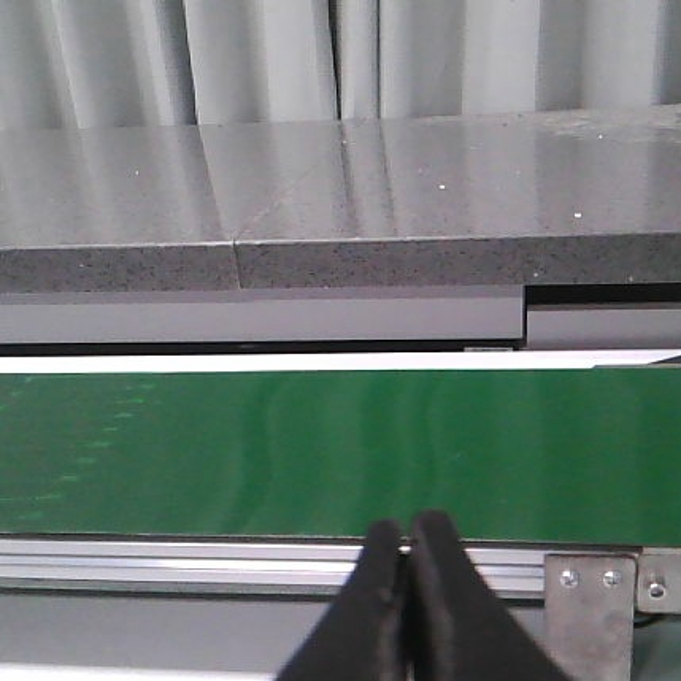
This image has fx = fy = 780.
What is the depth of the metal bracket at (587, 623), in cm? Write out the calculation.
Physical span ≈ 3.3 cm
Endpoints: (546, 623), (632, 623)
Span in pixels = 632 - 546 = 86 px
Distance = focal length * physical span / span in pixels = 780 * 3.3 / 86 = 29.9 cm
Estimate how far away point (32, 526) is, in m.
0.330
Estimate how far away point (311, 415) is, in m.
0.402
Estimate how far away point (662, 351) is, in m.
0.609
